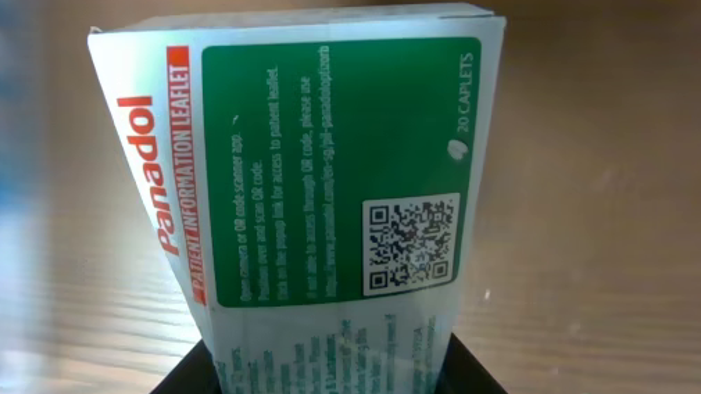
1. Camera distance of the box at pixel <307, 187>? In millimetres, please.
56 millimetres
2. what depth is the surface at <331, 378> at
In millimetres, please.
63 millimetres
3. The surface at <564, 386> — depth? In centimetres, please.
21.4 centimetres
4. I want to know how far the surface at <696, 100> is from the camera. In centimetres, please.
17.7 centimetres
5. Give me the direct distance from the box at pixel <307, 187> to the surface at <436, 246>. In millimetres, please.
19 millimetres
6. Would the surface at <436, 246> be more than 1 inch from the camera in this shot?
yep
